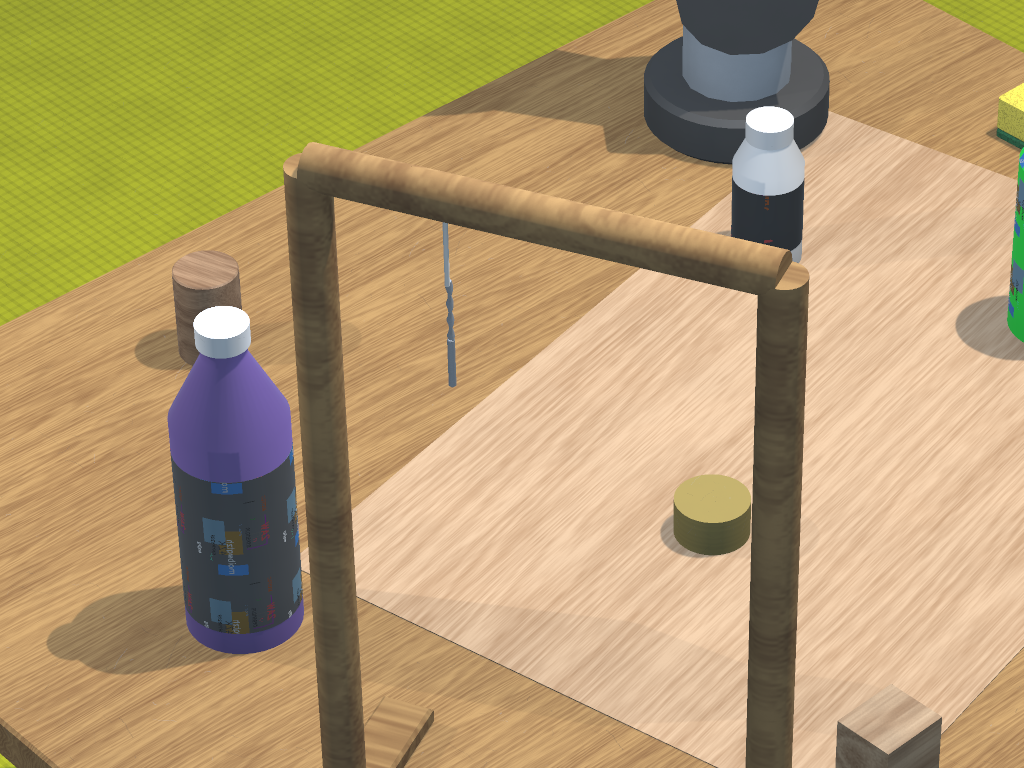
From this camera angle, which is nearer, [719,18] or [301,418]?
[301,418]

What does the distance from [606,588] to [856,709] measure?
217 mm

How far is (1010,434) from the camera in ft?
7.446

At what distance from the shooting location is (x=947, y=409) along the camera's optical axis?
2290 mm

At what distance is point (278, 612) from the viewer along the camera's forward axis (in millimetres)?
2117

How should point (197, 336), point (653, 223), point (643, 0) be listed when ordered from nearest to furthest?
point (653, 223) < point (197, 336) < point (643, 0)

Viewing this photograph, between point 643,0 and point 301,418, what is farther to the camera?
point 643,0

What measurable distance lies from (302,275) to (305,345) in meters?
0.042

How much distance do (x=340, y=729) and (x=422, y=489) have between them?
29.3 cm

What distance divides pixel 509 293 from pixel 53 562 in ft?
1.211

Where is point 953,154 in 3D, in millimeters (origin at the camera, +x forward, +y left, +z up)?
(2510, -292, 152)

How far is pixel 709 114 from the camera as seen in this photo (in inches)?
97.99

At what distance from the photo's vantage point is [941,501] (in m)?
2.220

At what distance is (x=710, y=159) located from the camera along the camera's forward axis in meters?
2.501

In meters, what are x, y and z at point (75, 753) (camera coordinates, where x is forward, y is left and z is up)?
(2.063, 0.237, -0.201)

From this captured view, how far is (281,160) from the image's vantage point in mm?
4115

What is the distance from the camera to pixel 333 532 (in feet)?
6.209

